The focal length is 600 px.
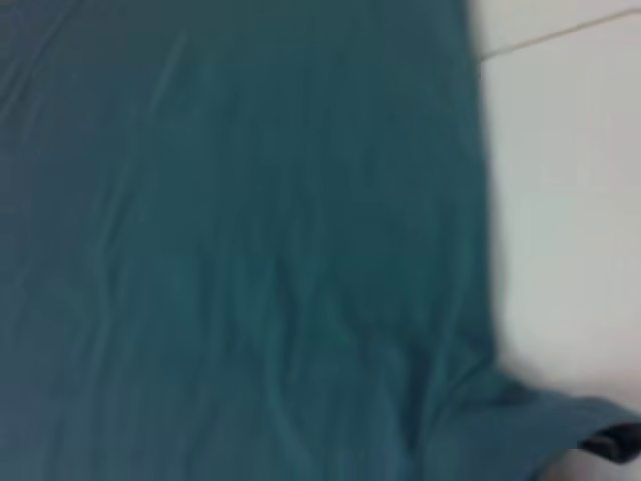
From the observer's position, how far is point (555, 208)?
28.9cm

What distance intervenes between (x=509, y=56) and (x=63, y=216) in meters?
0.328

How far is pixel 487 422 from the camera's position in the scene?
0.841 ft

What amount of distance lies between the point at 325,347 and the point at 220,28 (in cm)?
27.2

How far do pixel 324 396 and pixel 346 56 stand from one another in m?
0.215

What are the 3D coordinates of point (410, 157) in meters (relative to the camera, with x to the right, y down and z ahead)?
(0.046, -0.048, 0.336)

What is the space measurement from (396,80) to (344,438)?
206 mm

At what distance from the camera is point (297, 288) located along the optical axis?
334 mm

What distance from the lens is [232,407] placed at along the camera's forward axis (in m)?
0.323

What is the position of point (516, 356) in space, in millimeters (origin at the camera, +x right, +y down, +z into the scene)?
(84, 50, 271)

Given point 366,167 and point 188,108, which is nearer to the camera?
point 366,167

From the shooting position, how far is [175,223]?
1.304 ft

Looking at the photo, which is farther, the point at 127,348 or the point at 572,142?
the point at 127,348

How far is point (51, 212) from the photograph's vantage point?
46.1cm

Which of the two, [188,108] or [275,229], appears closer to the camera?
[275,229]

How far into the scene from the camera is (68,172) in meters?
0.472

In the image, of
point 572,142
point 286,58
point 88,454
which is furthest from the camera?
point 286,58

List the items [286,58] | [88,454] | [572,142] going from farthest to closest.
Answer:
[286,58], [88,454], [572,142]

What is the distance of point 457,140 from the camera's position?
0.327 meters

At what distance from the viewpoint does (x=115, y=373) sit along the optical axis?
1.214 feet

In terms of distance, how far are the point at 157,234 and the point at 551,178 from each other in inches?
9.65

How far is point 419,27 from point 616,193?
0.162 meters

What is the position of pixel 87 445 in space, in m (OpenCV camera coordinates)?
(-0.140, 0.118, 0.358)
